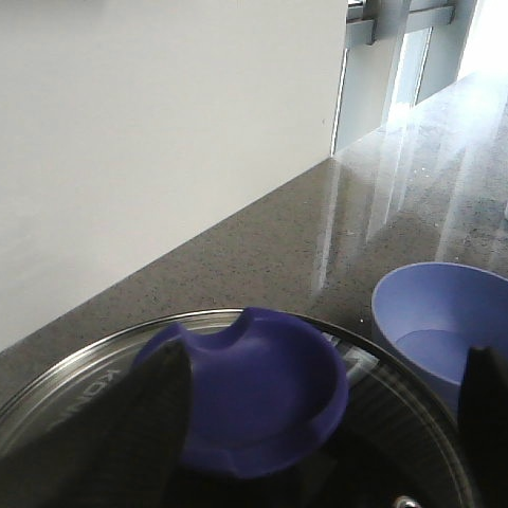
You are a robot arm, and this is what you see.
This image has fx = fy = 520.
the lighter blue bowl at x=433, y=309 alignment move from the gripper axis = right by 9.6 cm / down by 15.2 cm
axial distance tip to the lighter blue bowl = 30.8 cm
